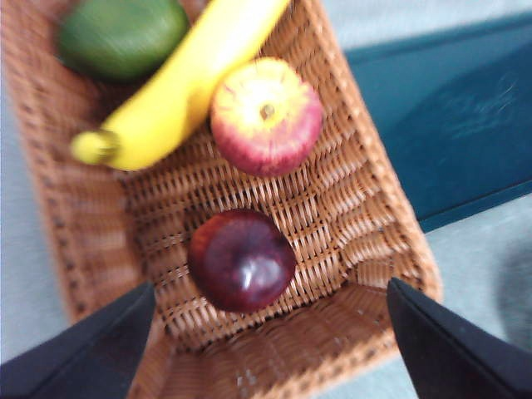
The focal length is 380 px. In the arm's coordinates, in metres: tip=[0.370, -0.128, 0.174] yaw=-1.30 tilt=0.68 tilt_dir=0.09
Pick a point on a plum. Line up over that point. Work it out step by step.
Plum: pixel (242, 260)
Where the gripper would land: (252, 301)
Error right in the picture ≈ -0.006 m
Error up in the picture ≈ 0.020 m
Picture right, in the arm's axes = (cos(yaw), sin(yaw)) = (cos(-1.30), sin(-1.30)) = (0.267, -0.964)
Picture up, in the arm's axes = (-sin(yaw), cos(yaw)) = (0.964, 0.267)
Move = error right · picture right + error up · picture up = -0.006 · (0.267, -0.964) + 0.020 · (0.964, 0.267) = (0.018, 0.011) m
Target = tip + move = (0.370, -0.128) + (0.018, 0.011) = (0.388, -0.117) m
Length of the move = √(0.018² + 0.011²) = 0.021 m
Already lined up (within 0.02 m)? 0.021 ≥ 0.02, so no
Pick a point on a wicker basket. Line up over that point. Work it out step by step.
Wicker basket: pixel (366, 191)
Where the gripper would land: (252, 301)
Error right in the picture ≈ 0.074 m
Error up in the picture ≈ 0.070 m
Picture right, in the arm's axes = (cos(yaw), sin(yaw)) = (cos(-1.30), sin(-1.30)) = (0.267, -0.964)
Picture up, in the arm's axes = (-sin(yaw), cos(yaw)) = (0.964, 0.267)
Move = error right · picture right + error up · picture up = 0.074 · (0.267, -0.964) + 0.070 · (0.964, 0.267) = (0.087, -0.053) m
Target = tip + move = (0.370, -0.128) + (0.087, -0.053) = (0.457, -0.181) m
Length of the move = √(0.087² + (-0.053)²) = 0.102 m
Already lined up (within 0.02 m)? 0.102 ≥ 0.02, so no
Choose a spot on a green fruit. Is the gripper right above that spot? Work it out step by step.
Green fruit: pixel (120, 35)
Where the gripper would land: (252, 301)
Error right in the picture ≈ -0.083 m
Error up in the picture ≈ 0.157 m
Picture right, in the arm's axes = (cos(yaw), sin(yaw)) = (cos(-1.30), sin(-1.30)) = (0.267, -0.964)
Picture up, in the arm's axes = (-sin(yaw), cos(yaw)) = (0.964, 0.267)
Move = error right · picture right + error up · picture up = -0.083 · (0.267, -0.964) + 0.157 · (0.964, 0.267) = (0.129, 0.122) m
Target = tip + move = (0.370, -0.128) + (0.129, 0.122) = (0.499, -0.006) m
Length of the move = √(0.129² + 0.122²) = 0.178 m
Lined up (within 0.02 m)? 0.178 ≥ 0.02, so no
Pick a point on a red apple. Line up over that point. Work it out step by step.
Red apple: pixel (266, 116)
Where the gripper would land: (252, 301)
Error right in the picture ≈ 0.006 m
Error up in the picture ≈ 0.103 m
Picture right, in the arm's axes = (cos(yaw), sin(yaw)) = (cos(-1.30), sin(-1.30)) = (0.267, -0.964)
Picture up, in the arm's axes = (-sin(yaw), cos(yaw)) = (0.964, 0.267)
Move = error right · picture right + error up · picture up = 0.006 · (0.267, -0.964) + 0.103 · (0.964, 0.267) = (0.101, 0.022) m
Target = tip + move = (0.370, -0.128) + (0.101, 0.022) = (0.471, -0.106) m
Length of the move = √(0.101² + 0.022²) = 0.103 m
Already lined up (within 0.02 m)? 0.103 ≥ 0.02, so no
